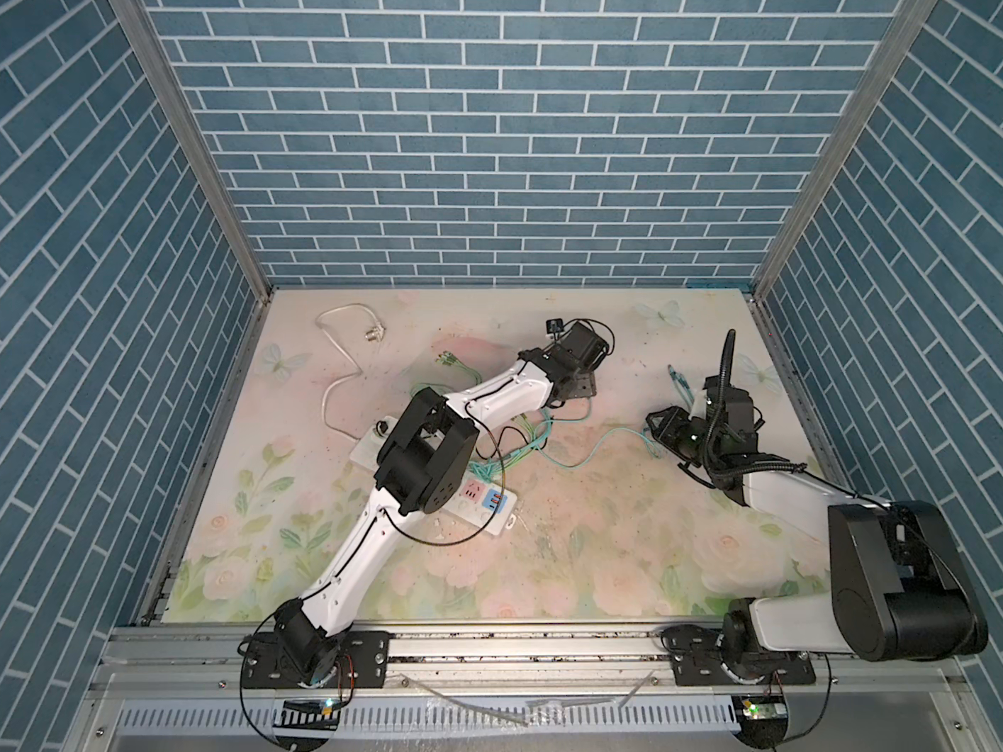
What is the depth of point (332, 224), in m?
1.140
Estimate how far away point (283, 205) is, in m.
1.099
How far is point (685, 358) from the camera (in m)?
1.122
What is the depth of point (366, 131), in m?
0.975
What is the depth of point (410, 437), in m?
0.631
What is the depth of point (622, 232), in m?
1.154
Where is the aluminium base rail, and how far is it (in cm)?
(600, 682), 74.4 cm
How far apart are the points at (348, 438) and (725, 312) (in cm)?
89.1
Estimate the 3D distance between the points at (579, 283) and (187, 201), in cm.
85.2
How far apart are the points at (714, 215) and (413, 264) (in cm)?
67.9
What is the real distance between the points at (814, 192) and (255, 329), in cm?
125.1
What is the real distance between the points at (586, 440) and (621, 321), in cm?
34.8
